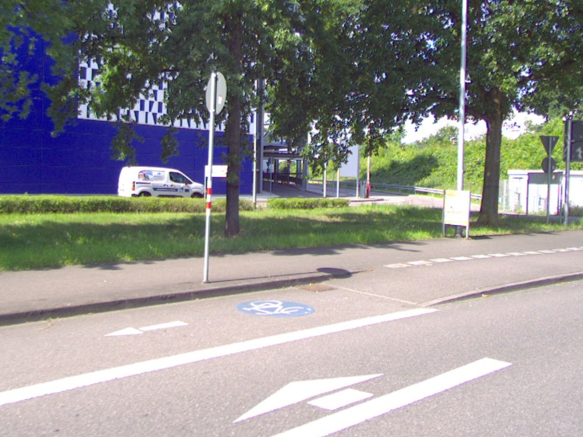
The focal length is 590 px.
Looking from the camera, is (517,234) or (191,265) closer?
(191,265)

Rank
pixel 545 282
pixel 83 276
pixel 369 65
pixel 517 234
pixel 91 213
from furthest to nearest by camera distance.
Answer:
pixel 91 213
pixel 369 65
pixel 517 234
pixel 545 282
pixel 83 276

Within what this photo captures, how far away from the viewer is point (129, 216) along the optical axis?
64.8 feet

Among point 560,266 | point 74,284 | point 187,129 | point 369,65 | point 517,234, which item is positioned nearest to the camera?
point 74,284

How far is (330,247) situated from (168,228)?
22.8 ft

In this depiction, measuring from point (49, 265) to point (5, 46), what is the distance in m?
3.35

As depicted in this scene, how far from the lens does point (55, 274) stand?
27.1 ft

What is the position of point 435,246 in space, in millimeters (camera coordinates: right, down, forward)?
(3229, 605, 13822)

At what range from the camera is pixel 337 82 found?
18.4 meters

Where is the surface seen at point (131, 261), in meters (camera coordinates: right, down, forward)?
(-2.70, 0.70, 9.66)

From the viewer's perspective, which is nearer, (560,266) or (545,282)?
(545,282)

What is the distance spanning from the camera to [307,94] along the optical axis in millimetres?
19895

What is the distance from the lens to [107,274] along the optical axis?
856 cm

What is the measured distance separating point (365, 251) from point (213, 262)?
371 cm

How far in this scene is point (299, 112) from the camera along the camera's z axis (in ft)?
66.2

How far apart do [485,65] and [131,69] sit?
12.0m

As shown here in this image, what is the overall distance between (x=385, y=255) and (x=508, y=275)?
99.6 inches

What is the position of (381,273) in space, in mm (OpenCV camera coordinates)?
(1473, 873, 10140)

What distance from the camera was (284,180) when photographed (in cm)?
7710

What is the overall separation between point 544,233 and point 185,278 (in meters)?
13.5

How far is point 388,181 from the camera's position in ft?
240

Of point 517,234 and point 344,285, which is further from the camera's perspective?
point 517,234

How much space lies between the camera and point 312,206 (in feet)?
97.3
